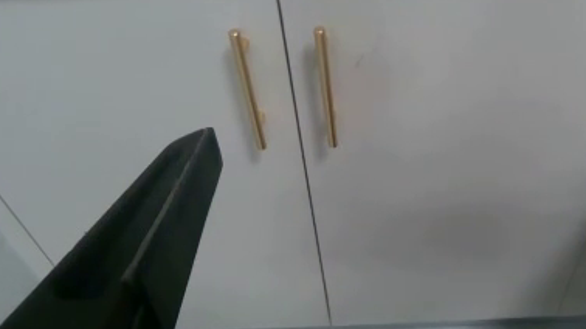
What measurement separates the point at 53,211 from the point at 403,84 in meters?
0.475

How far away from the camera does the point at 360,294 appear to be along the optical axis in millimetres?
839

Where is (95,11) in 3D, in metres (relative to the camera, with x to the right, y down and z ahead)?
(-0.178, -0.140, 0.499)

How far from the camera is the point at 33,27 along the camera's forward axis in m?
0.514

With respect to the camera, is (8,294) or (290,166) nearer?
(290,166)

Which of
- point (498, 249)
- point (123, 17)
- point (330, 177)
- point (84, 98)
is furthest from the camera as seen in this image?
point (498, 249)

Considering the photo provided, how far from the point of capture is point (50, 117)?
23.26 inches

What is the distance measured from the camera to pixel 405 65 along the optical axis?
1.702ft

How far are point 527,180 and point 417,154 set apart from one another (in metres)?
0.160

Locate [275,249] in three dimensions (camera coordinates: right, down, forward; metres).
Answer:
(-0.023, 0.122, 0.753)

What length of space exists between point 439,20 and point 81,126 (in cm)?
40.1

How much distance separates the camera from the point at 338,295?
841 mm

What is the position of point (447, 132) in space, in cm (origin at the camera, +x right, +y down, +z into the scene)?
(18.1, -3.8, 58.0)

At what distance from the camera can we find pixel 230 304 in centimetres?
86.4

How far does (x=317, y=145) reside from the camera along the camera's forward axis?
60.6cm

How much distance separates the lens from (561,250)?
2.406 ft

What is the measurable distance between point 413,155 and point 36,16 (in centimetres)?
41.1

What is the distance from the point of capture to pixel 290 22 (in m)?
0.493

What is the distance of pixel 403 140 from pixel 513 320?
0.578m

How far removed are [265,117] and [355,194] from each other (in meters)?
0.168

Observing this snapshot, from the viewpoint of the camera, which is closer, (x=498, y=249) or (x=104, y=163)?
(x=104, y=163)

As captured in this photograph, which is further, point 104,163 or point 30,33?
point 104,163

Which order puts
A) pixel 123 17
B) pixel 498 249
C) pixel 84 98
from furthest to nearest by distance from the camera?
pixel 498 249, pixel 84 98, pixel 123 17
